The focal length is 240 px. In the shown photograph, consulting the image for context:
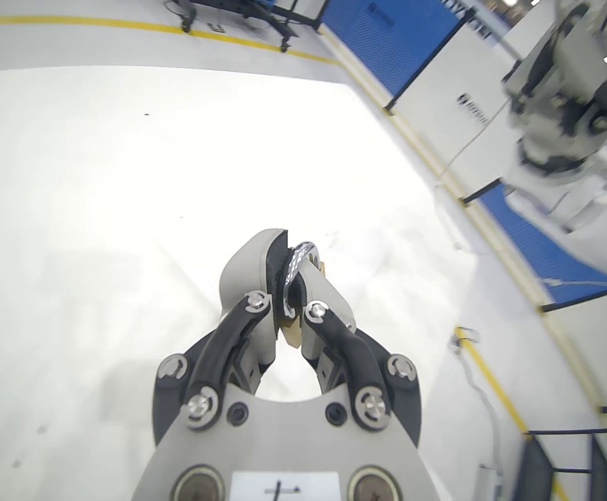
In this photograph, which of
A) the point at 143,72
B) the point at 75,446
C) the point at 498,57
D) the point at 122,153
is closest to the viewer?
the point at 75,446

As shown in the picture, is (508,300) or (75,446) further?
(508,300)

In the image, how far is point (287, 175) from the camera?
13.82 inches

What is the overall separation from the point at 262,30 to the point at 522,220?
3.394 metres

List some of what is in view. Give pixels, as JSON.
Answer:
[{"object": "silver steel shackle", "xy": [301, 253]}]

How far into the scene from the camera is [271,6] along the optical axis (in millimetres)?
2326

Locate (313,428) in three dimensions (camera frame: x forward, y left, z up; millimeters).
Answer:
(57, -3, -45)

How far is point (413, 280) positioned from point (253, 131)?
1.182 feet

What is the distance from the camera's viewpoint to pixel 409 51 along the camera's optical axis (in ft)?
8.477

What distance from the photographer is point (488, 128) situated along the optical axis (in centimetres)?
244.0

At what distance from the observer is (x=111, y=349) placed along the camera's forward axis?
16.3 cm

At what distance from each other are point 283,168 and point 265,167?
0.100 ft

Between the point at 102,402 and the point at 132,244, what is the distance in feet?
0.410

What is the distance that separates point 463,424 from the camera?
51.03 inches

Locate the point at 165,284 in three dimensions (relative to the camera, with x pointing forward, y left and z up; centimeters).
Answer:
(20.2, 12.4, -3.1)

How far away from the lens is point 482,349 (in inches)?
67.68

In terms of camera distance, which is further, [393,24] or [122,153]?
[393,24]

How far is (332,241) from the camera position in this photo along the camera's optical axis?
13.43 inches
